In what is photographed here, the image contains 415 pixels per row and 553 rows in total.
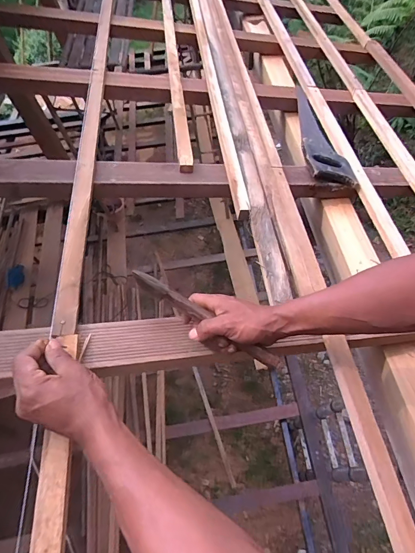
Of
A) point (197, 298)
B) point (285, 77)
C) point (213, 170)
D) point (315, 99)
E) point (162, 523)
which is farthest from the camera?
point (285, 77)

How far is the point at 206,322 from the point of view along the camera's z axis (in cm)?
48.3

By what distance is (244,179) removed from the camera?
700 millimetres

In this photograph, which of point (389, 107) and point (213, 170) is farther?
point (389, 107)

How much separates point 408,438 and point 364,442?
15.6 centimetres

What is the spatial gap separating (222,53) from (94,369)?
94.6 centimetres

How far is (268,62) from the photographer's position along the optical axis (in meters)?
1.178

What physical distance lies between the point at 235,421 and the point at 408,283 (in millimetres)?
2472

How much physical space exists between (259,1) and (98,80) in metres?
0.931

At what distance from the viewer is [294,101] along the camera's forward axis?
0.967 m

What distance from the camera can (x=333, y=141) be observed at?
87.5cm

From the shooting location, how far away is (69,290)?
0.538 meters

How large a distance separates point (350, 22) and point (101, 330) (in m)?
1.501

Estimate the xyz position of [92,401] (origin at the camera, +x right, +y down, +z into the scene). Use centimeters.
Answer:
(-12.4, 13.4, 40.2)

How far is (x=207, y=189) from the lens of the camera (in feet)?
2.413

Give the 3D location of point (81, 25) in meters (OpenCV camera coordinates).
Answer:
(-0.393, -0.788, 1.042)

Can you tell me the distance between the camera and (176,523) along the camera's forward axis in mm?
312

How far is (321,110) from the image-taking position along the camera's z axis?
91.6 centimetres

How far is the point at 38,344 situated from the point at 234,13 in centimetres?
149.3

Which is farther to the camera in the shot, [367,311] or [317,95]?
[317,95]

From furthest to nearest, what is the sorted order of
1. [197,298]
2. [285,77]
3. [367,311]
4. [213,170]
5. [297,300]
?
[285,77] → [213,170] → [197,298] → [297,300] → [367,311]

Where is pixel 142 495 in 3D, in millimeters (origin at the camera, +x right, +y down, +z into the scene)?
(-57, 195, 336)

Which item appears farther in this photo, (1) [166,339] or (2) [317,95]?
(2) [317,95]
